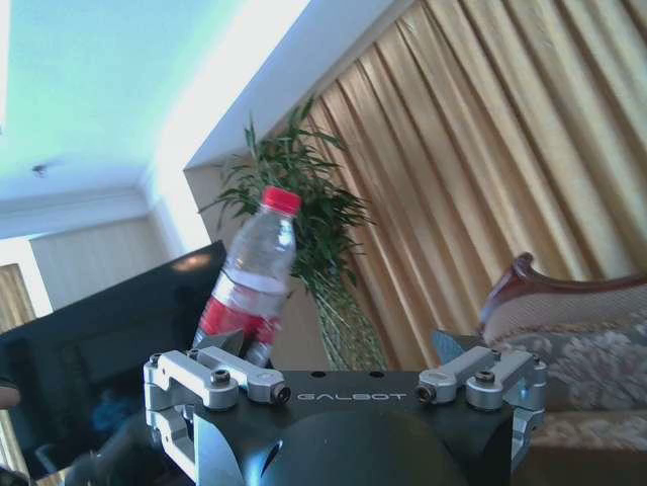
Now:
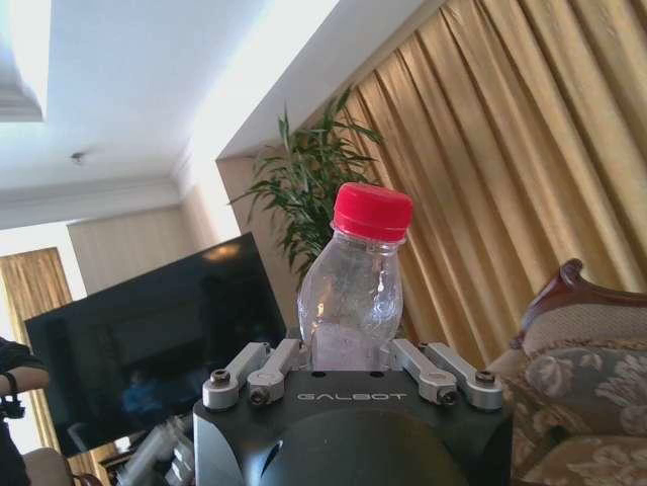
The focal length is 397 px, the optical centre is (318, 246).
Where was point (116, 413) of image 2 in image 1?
[86, 432]
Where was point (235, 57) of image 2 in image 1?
[199, 68]
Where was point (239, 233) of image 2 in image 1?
[209, 241]
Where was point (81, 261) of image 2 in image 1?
[45, 277]
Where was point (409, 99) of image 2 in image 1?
[371, 107]
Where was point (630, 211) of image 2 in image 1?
[573, 207]
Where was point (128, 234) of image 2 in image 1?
[95, 247]
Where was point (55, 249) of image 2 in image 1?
[15, 266]
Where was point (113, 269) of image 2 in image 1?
[80, 283]
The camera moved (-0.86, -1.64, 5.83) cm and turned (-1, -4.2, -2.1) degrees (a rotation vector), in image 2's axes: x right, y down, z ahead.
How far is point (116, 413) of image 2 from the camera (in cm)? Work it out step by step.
In image 1: (86, 432)
Lens distortion: small
Without the rotation = (86, 432) rotated by (1, 4.2, 2.1) degrees = (119, 409)
Parallax in y = 409 - 413 = -4 px, too small to triangulate
Estimated depth ≈ 248.3 cm
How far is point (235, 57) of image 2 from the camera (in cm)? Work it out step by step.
In image 1: (199, 68)
Lens distortion: small
Without the rotation = (199, 68) rotated by (1, 4.2, 2.1) degrees = (236, 59)
Parallax in y = 59 - 57 = 2 px, too small to triangulate
Estimated depth ≈ 229.5 cm
